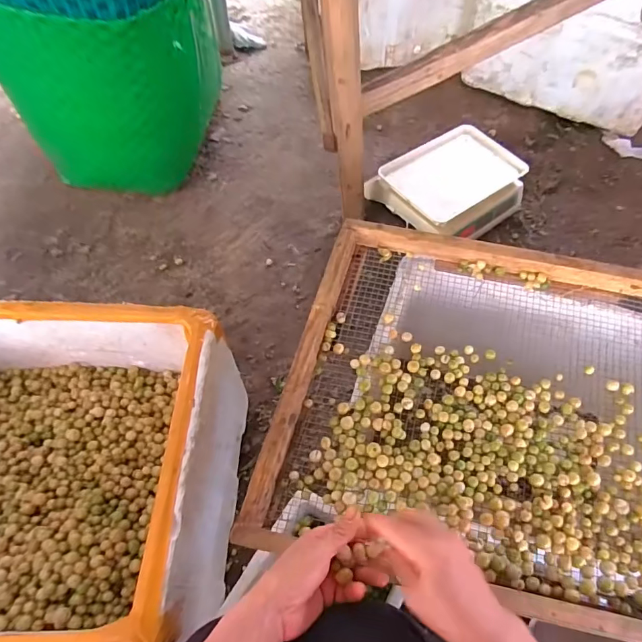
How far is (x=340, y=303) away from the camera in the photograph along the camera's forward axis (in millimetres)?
637

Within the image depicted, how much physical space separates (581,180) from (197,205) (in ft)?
3.35

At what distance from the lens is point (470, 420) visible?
1.696ft

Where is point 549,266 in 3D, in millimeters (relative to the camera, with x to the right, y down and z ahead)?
(333, -74, 613)

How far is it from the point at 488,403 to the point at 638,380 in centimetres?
20.8

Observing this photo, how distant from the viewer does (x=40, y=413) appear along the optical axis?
70.3cm

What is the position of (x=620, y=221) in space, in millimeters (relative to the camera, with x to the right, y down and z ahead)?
(794, -254, 1115)

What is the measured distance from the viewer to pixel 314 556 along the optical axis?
0.34 m

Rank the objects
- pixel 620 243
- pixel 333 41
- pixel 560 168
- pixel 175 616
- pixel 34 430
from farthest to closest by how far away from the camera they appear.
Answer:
pixel 560 168, pixel 620 243, pixel 333 41, pixel 34 430, pixel 175 616

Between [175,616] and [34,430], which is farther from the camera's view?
[34,430]

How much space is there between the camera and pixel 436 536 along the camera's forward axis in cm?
32.0

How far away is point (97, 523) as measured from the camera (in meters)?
0.57

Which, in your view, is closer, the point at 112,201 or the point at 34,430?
the point at 34,430

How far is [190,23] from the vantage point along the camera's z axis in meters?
1.00

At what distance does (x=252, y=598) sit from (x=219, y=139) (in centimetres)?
124.3

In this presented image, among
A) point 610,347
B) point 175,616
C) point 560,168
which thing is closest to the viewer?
point 175,616

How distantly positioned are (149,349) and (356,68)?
60.1 centimetres

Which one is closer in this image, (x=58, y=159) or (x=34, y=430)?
(x=34, y=430)

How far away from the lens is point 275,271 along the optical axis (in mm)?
1073

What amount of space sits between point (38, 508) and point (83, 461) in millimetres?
76

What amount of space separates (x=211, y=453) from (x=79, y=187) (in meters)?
0.90

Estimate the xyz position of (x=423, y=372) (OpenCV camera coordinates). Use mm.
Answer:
(138, 72, 560)

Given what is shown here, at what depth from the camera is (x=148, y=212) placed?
118.3 centimetres
